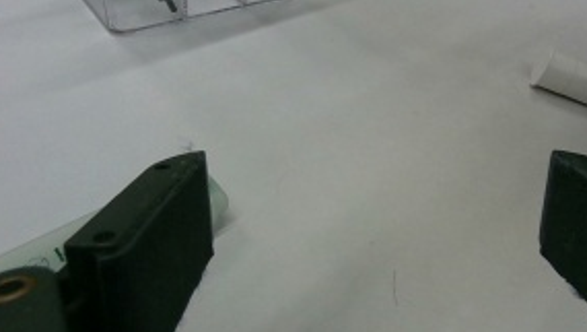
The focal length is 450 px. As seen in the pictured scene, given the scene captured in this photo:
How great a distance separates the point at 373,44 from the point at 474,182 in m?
0.12

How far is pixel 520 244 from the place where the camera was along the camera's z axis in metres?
0.19

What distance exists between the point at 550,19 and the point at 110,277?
1.320 feet

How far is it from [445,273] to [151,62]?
18.1 cm

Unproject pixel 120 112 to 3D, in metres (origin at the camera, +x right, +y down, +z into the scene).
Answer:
(-0.080, -0.025, 0.216)

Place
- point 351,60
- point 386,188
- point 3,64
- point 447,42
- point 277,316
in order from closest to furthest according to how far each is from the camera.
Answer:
point 277,316 → point 386,188 → point 3,64 → point 351,60 → point 447,42

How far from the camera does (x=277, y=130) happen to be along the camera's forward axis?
0.22m

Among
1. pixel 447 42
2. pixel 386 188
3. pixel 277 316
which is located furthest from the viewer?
pixel 447 42

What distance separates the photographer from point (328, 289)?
0.552ft

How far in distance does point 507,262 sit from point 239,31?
19.7cm

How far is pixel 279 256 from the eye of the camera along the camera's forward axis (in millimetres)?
175

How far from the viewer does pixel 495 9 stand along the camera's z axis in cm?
34.9

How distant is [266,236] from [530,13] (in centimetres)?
31.6

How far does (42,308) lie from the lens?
2.37 inches

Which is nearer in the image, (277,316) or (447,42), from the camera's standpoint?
(277,316)

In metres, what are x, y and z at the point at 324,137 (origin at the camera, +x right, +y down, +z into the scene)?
(0.016, -0.014, 0.222)

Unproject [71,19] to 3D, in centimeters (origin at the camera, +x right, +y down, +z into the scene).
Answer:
(-12.4, -8.2, 26.0)

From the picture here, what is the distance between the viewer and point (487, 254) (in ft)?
0.61

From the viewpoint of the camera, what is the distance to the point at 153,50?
25.1cm

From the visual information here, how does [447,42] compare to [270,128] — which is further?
[447,42]

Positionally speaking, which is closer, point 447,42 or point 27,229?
point 27,229

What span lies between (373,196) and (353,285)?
4.5 centimetres

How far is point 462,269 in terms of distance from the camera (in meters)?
0.18
